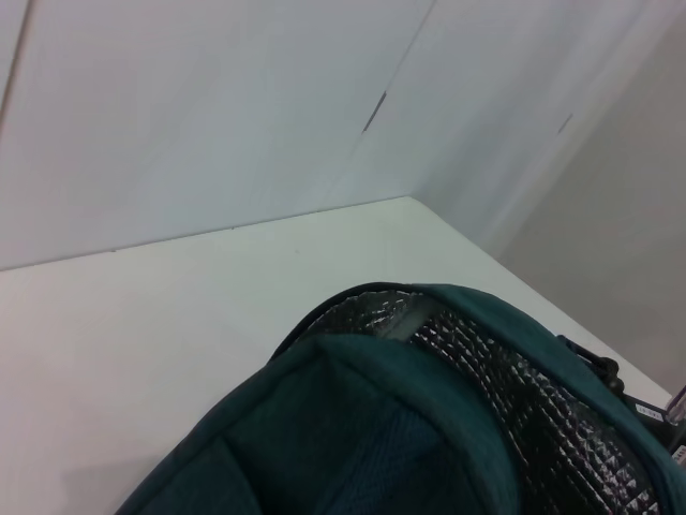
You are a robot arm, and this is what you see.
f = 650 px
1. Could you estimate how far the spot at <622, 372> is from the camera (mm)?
775
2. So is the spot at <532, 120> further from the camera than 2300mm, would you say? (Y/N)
N
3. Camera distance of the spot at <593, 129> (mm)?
1627
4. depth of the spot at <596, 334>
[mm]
1784
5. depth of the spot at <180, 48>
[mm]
403
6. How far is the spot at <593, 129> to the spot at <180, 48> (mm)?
1439
